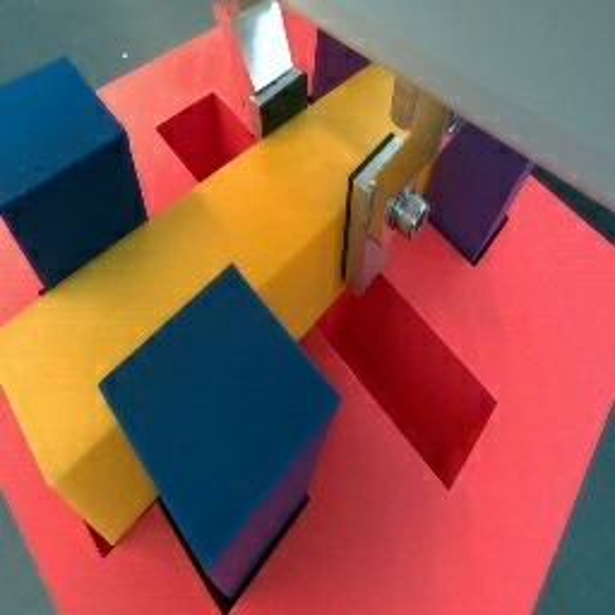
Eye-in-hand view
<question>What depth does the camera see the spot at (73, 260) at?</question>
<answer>Looks like 0.096m.</answer>
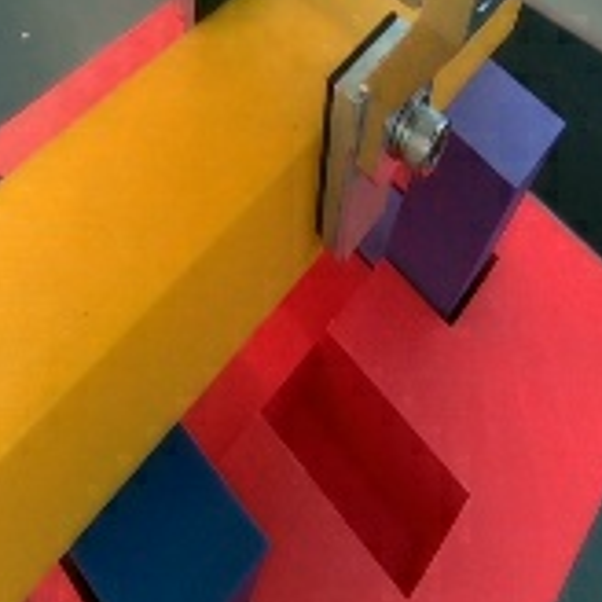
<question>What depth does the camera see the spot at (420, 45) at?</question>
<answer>Looks like 0.106m.</answer>
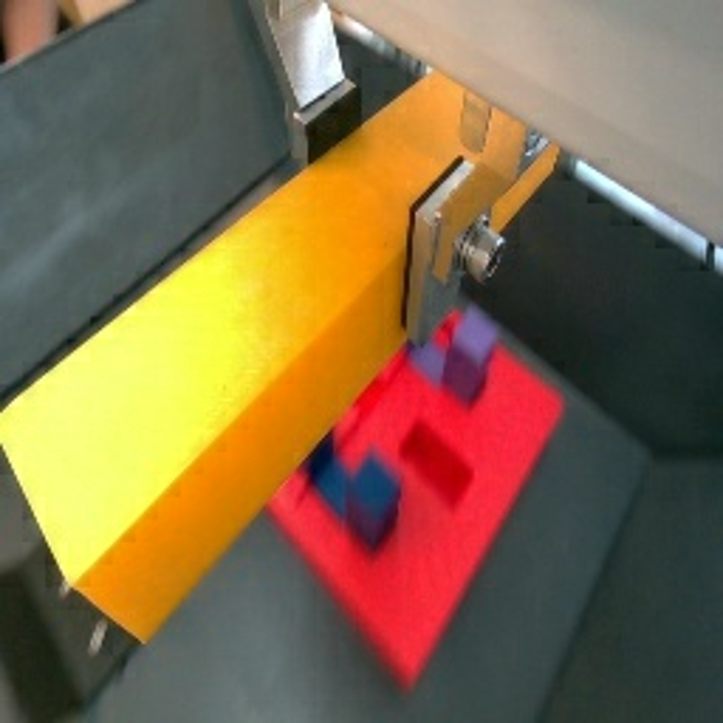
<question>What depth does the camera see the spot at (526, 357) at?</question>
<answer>Looks like 0.489m.</answer>
